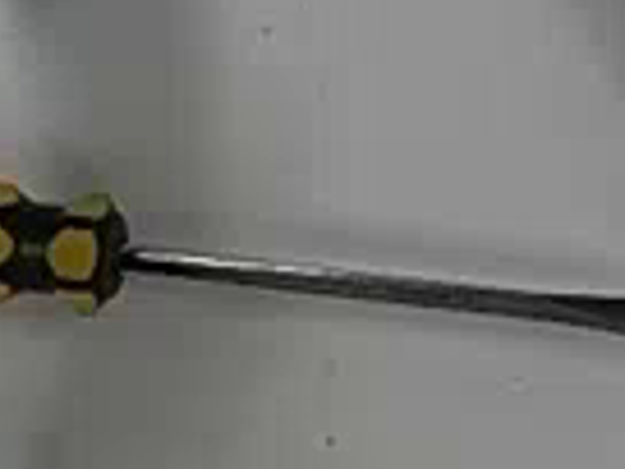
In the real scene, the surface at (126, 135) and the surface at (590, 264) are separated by 8.9 cm, point to point.
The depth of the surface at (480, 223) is 18.5 cm.
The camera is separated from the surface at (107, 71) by 19.0 cm.
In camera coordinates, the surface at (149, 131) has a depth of 19.0 cm.
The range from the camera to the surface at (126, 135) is 19.1 cm.
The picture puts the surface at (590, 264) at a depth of 18.3 cm.
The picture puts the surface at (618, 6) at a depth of 18.1 cm.
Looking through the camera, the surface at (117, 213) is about 18.0 cm away.
